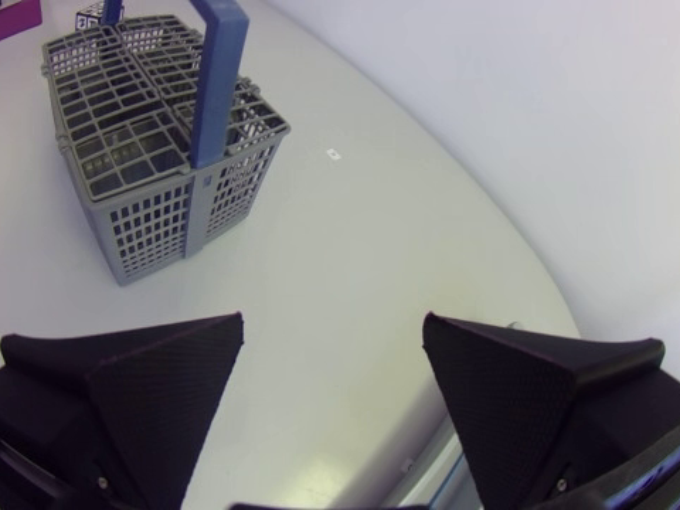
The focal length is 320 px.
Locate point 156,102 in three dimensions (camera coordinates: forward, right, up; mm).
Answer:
(174, -124, 101)

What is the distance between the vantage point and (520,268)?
1.637 feet

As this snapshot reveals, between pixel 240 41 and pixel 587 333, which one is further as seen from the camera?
pixel 587 333

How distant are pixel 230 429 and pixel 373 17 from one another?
2.319 ft

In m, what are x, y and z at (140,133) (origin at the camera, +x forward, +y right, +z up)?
(0.157, -0.120, 0.071)

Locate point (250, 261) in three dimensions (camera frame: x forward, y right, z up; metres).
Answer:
(0.287, -0.082, -0.006)

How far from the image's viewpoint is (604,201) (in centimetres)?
43.7

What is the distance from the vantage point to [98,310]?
20.0cm

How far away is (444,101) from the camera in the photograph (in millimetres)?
546

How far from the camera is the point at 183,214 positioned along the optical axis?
201mm

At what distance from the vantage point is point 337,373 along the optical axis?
0.891 feet

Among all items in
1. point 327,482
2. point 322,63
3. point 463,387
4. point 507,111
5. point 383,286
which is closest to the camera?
point 463,387

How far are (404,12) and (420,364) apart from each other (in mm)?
607

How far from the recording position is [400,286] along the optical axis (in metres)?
0.354

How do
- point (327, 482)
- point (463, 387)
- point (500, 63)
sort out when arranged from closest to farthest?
point (463, 387), point (327, 482), point (500, 63)

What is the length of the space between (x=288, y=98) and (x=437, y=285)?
0.337 m

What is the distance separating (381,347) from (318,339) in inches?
2.63

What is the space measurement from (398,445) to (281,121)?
0.294 metres

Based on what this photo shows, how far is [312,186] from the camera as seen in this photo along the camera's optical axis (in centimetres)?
36.7

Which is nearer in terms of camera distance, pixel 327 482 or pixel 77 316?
pixel 77 316

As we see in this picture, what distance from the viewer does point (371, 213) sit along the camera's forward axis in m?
0.390

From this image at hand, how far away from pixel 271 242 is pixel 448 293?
0.223 m

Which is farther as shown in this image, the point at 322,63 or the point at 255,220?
the point at 322,63
